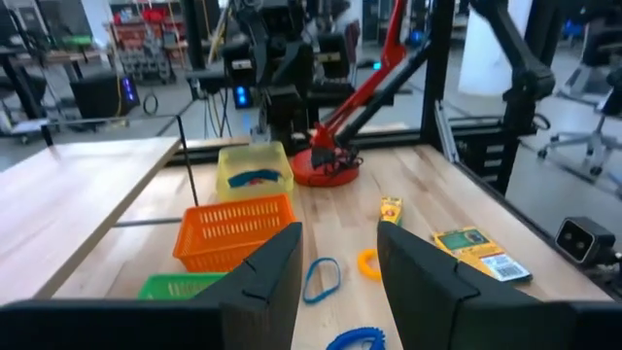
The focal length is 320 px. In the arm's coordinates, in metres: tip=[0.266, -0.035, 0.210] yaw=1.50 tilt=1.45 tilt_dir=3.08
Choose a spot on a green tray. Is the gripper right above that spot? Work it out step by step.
Green tray: at (165, 287)
Spot straight below the gripper: below the picture
Gap right in the picture ~ -0.184 m
Gap up in the picture ~ 0.158 m
Picture right, in the arm's axes = (cos(yaw), sin(yaw)) = (cos(1.50), sin(1.50)) = (0.071, 0.997)
Picture up, in the arm's axes = (-sin(yaw), cos(yaw)) = (-0.997, 0.071)
Move = gap right * picture right + gap up * picture up = -0.184 * (0.071, 0.997) + 0.158 * (-0.997, 0.071) = (-0.171, -0.172) m
Target = tip + move = (0.266, -0.035) + (-0.171, -0.172) = (0.095, -0.207) m
Distance to move = sqrt((-0.171)**2 + (-0.172)**2) = 0.243 m
Lined up (within 0.02 m)? 0.243 >= 0.02, so no
